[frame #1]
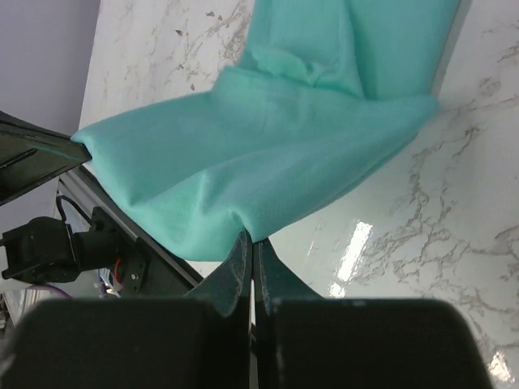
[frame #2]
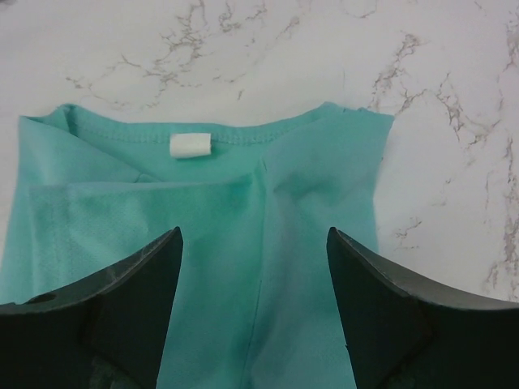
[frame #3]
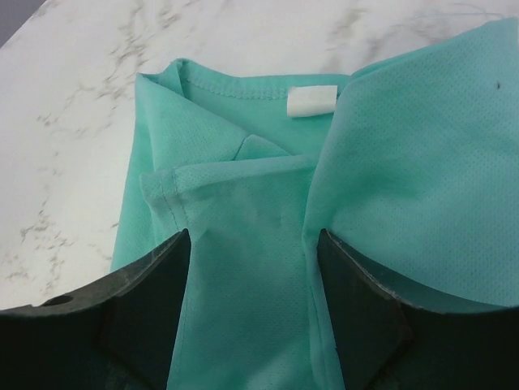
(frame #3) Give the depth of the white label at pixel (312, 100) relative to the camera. about 0.155 metres
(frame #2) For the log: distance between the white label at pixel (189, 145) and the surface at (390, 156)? about 0.127 metres
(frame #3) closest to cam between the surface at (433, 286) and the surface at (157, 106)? the surface at (433, 286)
